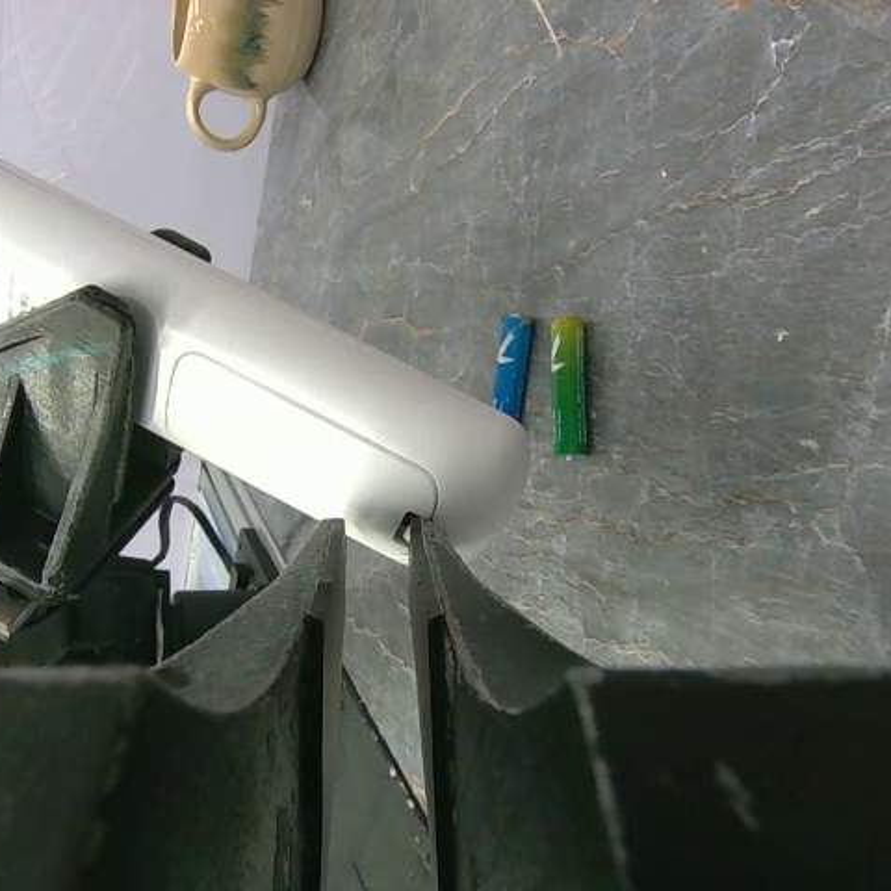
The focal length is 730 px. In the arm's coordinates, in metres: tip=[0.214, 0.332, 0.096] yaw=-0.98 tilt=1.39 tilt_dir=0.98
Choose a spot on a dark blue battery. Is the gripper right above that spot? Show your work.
Dark blue battery: at (513, 353)
Spot straight below the gripper: (382, 535)
Offset right in the picture: about -0.053 m, ignoring height (the point only appears right of the landing spot because of the viewpoint)
Offset up in the picture: about 0.073 m
Picture right, in the arm's axes = (cos(yaw), sin(yaw)) = (cos(-0.98), sin(-0.98)) = (0.557, -0.830)
Picture up, in the arm's axes = (-sin(yaw), cos(yaw)) = (0.830, 0.557)
Move = offset right * picture right + offset up * picture up = -0.053 * (0.557, -0.830) + 0.073 * (0.830, 0.557) = (0.031, 0.085) m
Goal = tip + move = (0.214, 0.332) + (0.031, 0.085) = (0.245, 0.417) m
Length of the move = sqrt(0.031^2 + 0.085^2) = 0.090 m
Lined up (within 0.02 m)? 0.090 >= 0.02, so no
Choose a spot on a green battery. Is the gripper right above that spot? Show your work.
Green battery: at (570, 381)
Spot straight below the gripper: (382, 535)
Offset right in the picture: about -0.026 m, ignoring height (the point only appears right of the landing spot because of the viewpoint)
Offset up in the picture: about 0.054 m
Picture right, in the arm's axes = (cos(yaw), sin(yaw)) = (cos(-0.98), sin(-0.98)) = (0.557, -0.830)
Picture up, in the arm's axes = (-sin(yaw), cos(yaw)) = (0.830, 0.557)
Move = offset right * picture right + offset up * picture up = -0.026 * (0.557, -0.830) + 0.054 * (0.830, 0.557) = (0.030, 0.052) m
Goal = tip + move = (0.214, 0.332) + (0.030, 0.052) = (0.244, 0.384) m
Length of the move = sqrt(0.030^2 + 0.052^2) = 0.060 m
Lined up (within 0.02 m)? 0.060 >= 0.02, so no
